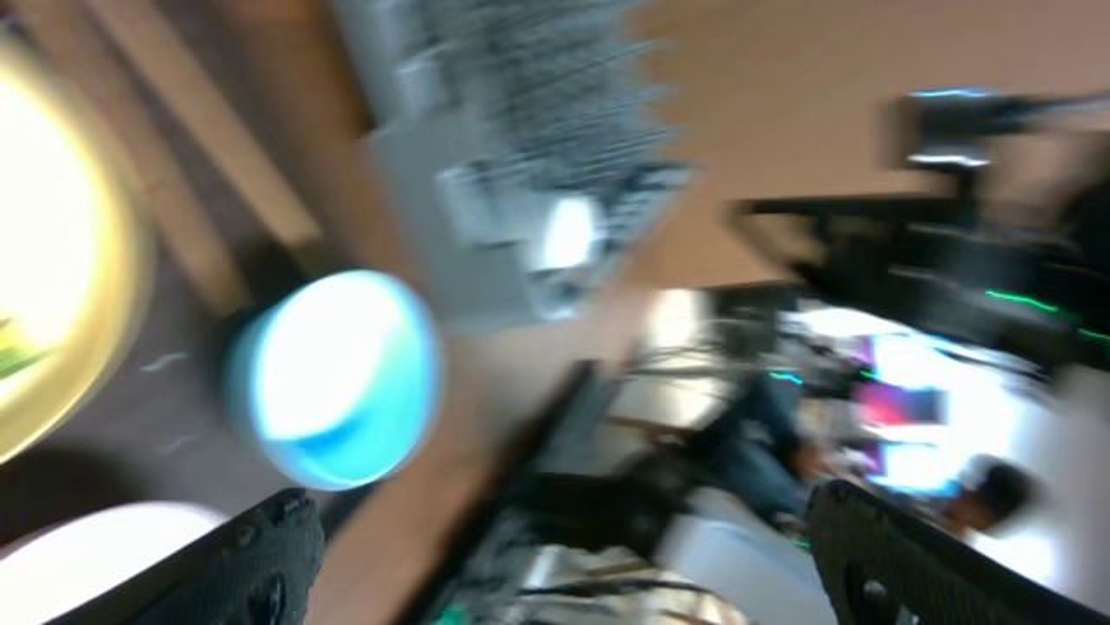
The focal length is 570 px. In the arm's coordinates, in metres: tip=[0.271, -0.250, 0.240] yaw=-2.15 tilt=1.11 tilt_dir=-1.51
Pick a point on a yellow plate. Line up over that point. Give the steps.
Yellow plate: at (75, 240)
Going straight down, the gripper lands at: (50, 428)
Offset right in the image ≈ 0.005 m
Offset up in the image ≈ 0.078 m
Image right, in the arm's axes = (cos(yaw), sin(yaw)) = (cos(-2.15), sin(-2.15)) = (-0.547, -0.837)
Image up, in the arm's axes = (-sin(yaw), cos(yaw)) = (0.837, -0.547)
Move = offset right * image right + offset up * image up = 0.005 * (-0.547, -0.837) + 0.078 * (0.837, -0.547) = (0.063, -0.047) m
New position = tip + move = (0.271, -0.250) + (0.063, -0.047) = (0.334, -0.297) m
Length of the move = sqrt(0.063^2 + (-0.047)^2) = 0.079 m
Lined up before the move (within 0.02 m)? 0.079 >= 0.02, so no
